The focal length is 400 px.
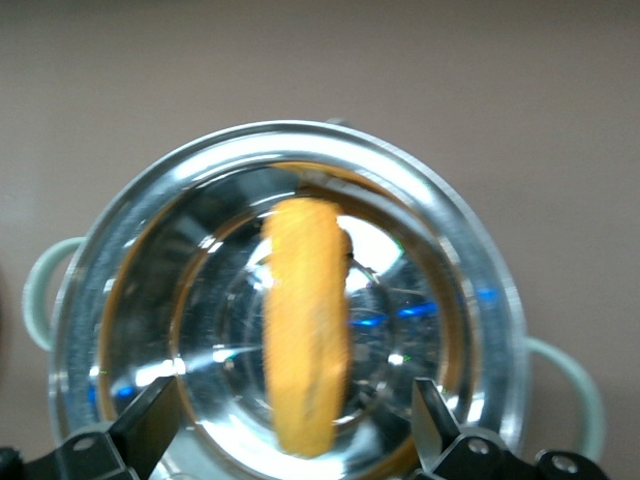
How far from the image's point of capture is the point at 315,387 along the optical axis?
0.190 metres

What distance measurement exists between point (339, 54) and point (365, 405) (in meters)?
0.297

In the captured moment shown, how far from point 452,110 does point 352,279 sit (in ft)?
0.569

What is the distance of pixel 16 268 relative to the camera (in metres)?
0.388

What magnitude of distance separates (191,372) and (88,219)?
0.651 ft

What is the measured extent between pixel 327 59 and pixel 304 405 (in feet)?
0.989

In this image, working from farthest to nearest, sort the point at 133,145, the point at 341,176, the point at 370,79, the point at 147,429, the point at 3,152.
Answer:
the point at 3,152 → the point at 133,145 → the point at 370,79 → the point at 341,176 → the point at 147,429

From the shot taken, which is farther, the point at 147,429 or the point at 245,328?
the point at 245,328

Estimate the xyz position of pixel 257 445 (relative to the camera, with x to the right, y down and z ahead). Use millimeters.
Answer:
(-43, 142, 275)

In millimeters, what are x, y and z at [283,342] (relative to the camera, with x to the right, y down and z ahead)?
(-18, 50, 194)

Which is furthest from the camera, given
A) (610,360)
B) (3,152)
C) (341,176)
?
(3,152)

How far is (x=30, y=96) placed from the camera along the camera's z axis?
16.60 inches

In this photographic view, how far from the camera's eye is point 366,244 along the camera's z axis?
10.39 inches

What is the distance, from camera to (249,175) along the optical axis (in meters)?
0.222

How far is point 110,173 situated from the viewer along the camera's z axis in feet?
1.269

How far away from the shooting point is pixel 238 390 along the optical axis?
285 mm

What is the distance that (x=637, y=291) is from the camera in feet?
0.944

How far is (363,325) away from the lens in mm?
277

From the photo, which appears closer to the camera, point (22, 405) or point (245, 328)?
point (245, 328)

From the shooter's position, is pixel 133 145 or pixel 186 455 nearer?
pixel 186 455

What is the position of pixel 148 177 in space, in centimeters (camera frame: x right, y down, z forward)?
(-9.2, -3.3, 21.4)

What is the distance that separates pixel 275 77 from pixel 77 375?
289mm

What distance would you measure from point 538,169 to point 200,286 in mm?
274
